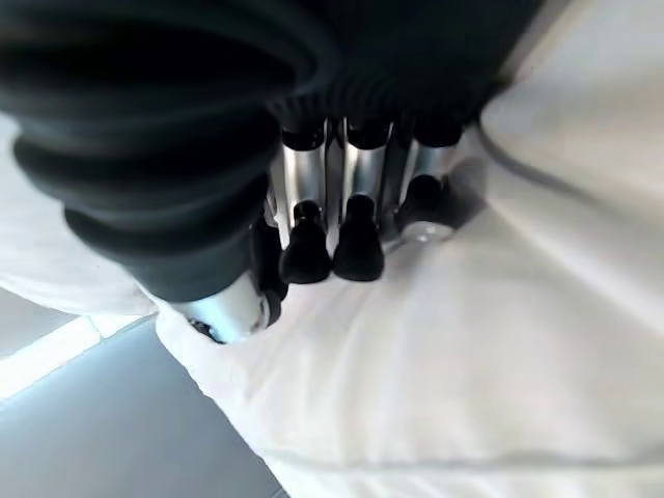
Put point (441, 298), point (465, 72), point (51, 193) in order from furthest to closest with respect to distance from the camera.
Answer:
point (441, 298), point (465, 72), point (51, 193)

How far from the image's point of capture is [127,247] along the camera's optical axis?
0.071m

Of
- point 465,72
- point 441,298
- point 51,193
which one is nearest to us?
point 51,193

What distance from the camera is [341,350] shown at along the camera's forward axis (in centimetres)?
16.5

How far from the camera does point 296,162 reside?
0.099 metres

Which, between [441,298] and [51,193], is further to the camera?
[441,298]

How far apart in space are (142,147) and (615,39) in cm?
10.7

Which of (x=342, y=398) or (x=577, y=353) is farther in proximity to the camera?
(x=342, y=398)

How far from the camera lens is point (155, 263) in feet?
0.248

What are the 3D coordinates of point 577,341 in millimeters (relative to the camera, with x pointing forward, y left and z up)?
(100, -80, -24)

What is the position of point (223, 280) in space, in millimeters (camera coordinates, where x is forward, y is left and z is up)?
(95, 27, -5)

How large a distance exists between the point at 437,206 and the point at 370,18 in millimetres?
54

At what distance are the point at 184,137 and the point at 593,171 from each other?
0.093m

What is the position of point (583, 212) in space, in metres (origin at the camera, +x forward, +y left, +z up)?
(0.084, -0.068, 0.013)

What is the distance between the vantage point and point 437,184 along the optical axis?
0.103 metres

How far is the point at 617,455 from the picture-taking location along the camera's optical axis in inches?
3.86

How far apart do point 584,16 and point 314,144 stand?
0.234 feet

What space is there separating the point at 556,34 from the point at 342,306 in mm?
129

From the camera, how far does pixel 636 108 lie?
81 millimetres

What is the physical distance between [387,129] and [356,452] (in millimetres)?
152

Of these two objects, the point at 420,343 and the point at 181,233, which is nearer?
the point at 181,233

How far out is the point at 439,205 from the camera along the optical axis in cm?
10.5

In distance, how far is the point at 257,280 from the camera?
0.377 ft
